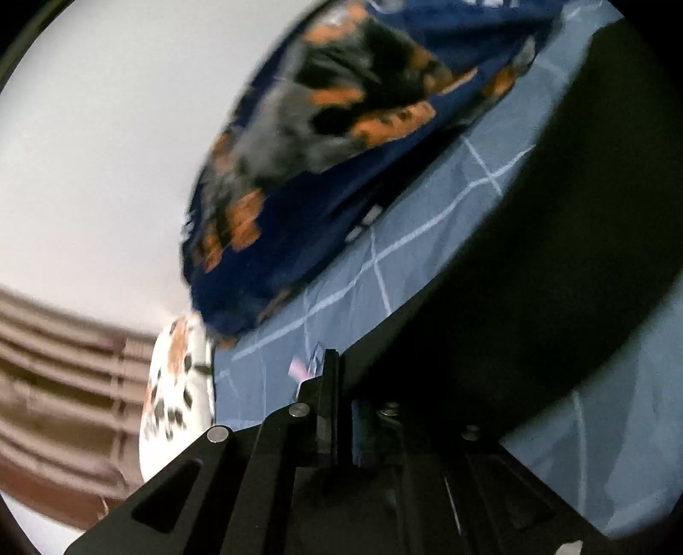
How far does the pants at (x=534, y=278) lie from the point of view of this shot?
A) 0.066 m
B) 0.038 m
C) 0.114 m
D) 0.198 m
C)
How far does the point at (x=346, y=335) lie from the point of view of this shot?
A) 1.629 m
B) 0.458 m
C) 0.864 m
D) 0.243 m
D)
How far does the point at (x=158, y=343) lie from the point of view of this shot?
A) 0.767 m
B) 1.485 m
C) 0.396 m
A)
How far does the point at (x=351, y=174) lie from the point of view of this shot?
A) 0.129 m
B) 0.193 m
B)
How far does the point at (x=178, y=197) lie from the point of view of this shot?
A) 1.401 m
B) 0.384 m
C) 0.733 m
B)
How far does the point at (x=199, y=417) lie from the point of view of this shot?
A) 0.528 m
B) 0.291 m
A)
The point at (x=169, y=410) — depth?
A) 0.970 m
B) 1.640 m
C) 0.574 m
C)
